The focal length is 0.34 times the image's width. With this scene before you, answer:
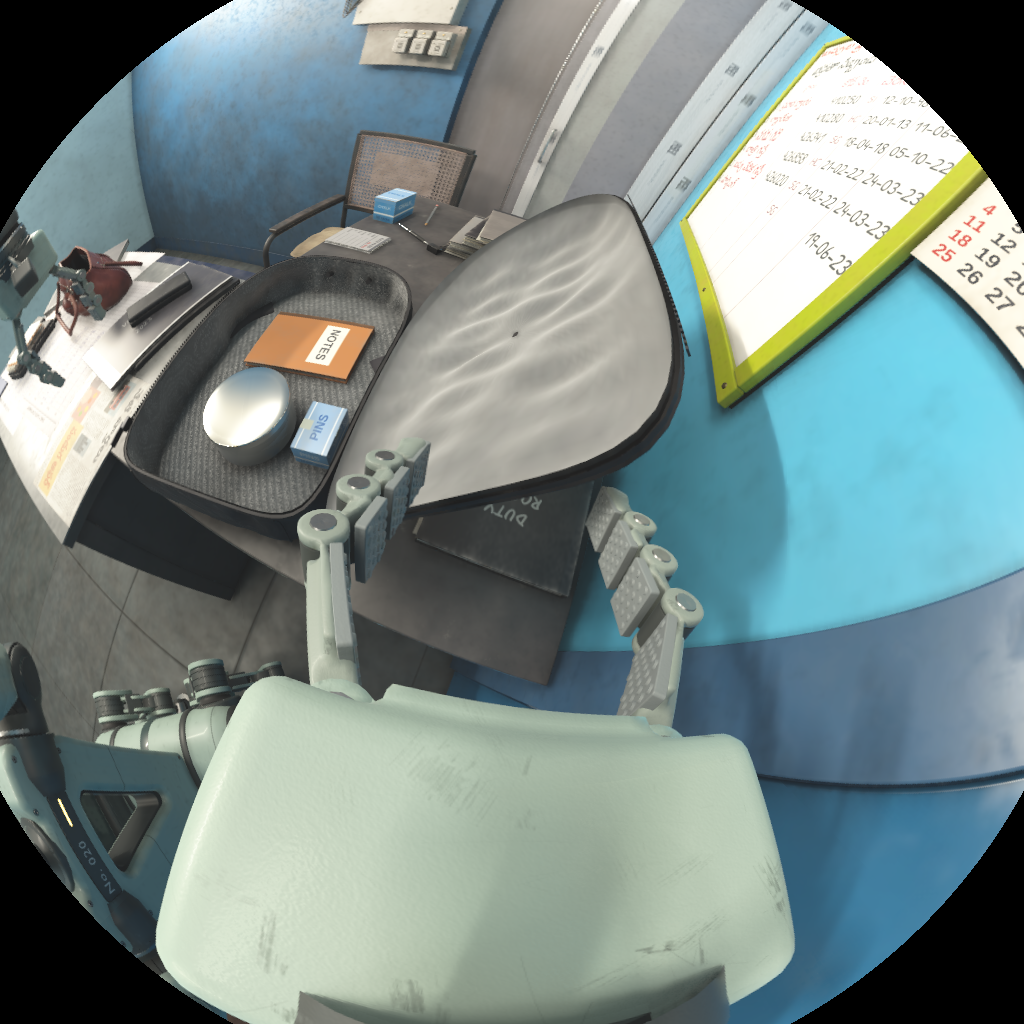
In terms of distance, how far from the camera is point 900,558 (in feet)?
0.326

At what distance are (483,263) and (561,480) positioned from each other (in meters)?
0.449

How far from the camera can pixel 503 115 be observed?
64.3 centimetres

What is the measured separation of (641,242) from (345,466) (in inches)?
12.90

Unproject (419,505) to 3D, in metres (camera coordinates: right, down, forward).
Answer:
(-0.052, -0.004, 0.192)

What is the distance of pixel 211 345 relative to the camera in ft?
1.148

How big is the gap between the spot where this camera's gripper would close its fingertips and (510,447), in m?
0.057

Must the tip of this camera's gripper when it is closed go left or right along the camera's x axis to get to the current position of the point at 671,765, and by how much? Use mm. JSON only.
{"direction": "right", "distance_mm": 23}

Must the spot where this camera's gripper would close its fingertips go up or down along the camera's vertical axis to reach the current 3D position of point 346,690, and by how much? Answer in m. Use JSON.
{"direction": "down", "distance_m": 0.036}

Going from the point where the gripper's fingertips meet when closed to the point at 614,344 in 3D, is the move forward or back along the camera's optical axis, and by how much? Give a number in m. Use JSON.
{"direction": "forward", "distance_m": 0.051}

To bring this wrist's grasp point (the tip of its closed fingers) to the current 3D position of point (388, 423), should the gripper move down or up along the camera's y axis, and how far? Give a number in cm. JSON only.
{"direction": "up", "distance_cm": 8.6}

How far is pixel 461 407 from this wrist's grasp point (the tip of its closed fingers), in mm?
159

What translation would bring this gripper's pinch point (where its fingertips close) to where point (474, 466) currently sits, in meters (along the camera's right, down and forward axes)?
(-0.022, -0.022, 0.060)

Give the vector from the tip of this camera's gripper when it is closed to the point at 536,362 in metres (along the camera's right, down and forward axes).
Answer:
(0.019, -0.107, 0.098)

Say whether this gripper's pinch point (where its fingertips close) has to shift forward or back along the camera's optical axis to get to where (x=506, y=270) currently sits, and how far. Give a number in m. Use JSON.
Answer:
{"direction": "forward", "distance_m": 0.248}

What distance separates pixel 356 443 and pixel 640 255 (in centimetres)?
30.9

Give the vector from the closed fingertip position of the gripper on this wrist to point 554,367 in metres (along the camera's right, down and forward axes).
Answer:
(0.031, -0.099, 0.089)

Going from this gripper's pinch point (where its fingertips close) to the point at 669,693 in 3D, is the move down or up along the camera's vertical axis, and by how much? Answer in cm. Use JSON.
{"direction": "down", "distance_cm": 4.8}

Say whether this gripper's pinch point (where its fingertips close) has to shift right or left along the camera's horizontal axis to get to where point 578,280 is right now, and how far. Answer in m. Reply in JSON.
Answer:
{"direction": "right", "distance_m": 0.068}

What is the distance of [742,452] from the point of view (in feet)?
0.870
